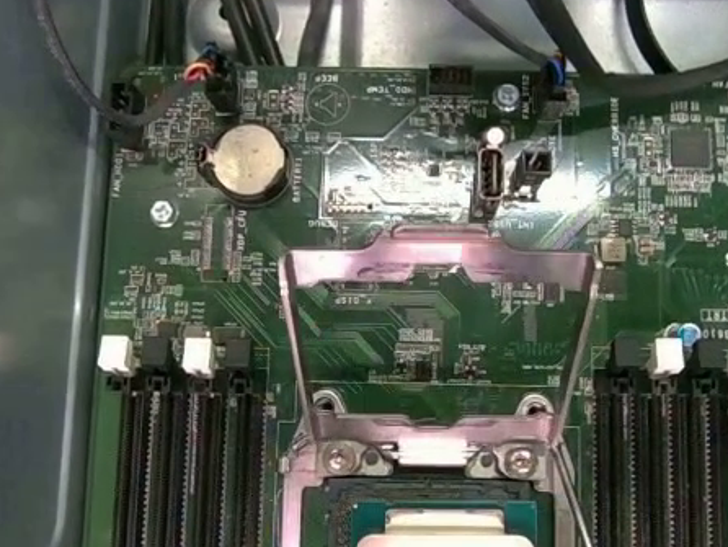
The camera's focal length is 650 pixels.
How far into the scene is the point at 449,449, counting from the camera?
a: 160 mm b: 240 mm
a
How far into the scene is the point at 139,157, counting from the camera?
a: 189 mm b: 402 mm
a
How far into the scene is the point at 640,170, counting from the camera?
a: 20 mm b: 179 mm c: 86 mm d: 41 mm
b
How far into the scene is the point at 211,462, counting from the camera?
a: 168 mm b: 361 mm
a
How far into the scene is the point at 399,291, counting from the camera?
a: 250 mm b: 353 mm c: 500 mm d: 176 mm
d
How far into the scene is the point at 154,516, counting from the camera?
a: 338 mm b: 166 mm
b
